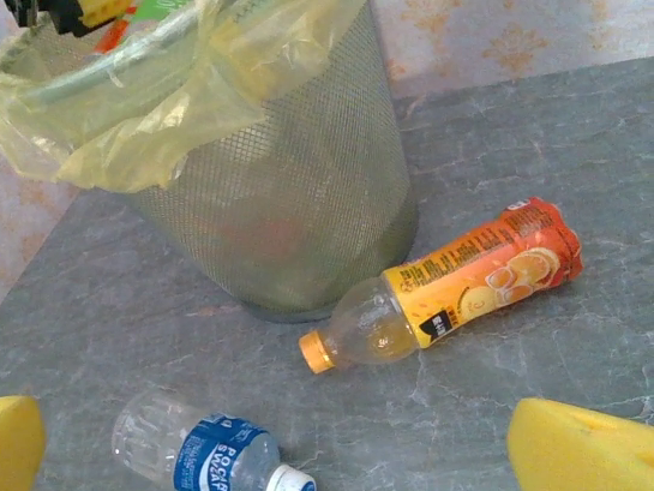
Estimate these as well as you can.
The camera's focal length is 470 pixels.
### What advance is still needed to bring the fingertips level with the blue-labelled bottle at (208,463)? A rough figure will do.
Approx. 6 inches

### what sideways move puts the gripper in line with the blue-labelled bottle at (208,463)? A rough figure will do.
Left 2 inches

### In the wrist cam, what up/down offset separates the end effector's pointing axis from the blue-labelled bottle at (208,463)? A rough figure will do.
Down 8 inches

